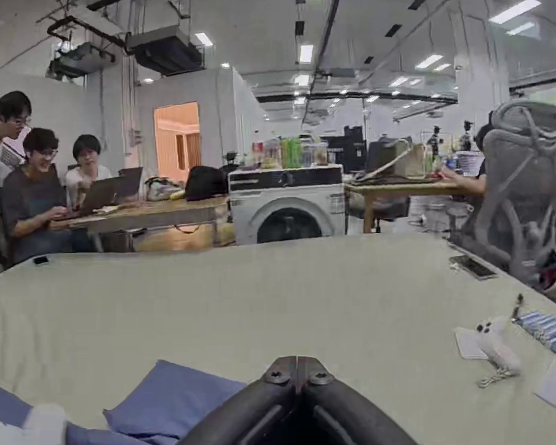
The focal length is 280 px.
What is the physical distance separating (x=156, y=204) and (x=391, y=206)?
68.70 inches

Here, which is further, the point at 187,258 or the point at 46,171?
the point at 46,171

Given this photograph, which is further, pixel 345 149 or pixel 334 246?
pixel 345 149

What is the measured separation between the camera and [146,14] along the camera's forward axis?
500.1 centimetres

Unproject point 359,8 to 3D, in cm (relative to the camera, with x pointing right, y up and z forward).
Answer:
(207.6, 578.3, 607.8)

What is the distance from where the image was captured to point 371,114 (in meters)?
7.608

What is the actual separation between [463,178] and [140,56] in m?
5.717

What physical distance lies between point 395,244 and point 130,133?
6344 millimetres

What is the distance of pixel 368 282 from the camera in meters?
0.711

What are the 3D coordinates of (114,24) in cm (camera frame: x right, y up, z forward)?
(-267.2, 319.3, 340.3)

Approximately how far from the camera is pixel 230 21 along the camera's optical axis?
646.3 cm

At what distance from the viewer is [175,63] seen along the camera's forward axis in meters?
5.161

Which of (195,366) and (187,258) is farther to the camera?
(187,258)

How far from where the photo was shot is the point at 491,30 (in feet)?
14.004

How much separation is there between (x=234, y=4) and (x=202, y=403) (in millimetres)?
7967

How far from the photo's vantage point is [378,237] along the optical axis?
1.113m

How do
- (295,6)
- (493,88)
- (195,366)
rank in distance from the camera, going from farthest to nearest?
(295,6), (493,88), (195,366)

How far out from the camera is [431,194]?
1.372 meters

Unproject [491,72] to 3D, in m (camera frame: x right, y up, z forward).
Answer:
(4.653, 3.429, 4.577)

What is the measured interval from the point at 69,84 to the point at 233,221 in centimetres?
575.9

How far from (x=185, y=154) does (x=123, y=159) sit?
4.790 feet

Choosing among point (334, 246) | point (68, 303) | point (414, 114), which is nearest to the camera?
point (68, 303)

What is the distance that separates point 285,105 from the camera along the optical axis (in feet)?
25.855
